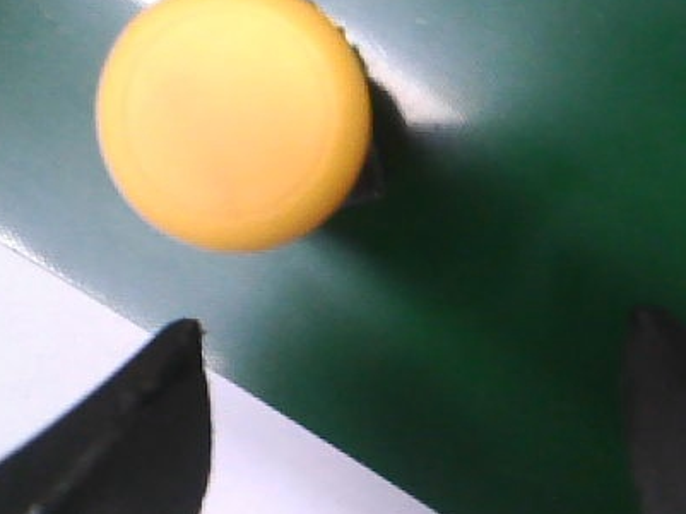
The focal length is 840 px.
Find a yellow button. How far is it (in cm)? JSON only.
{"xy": [235, 95], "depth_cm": 11.7}
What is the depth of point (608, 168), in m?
0.190
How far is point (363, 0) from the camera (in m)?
0.191
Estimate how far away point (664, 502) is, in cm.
10.0
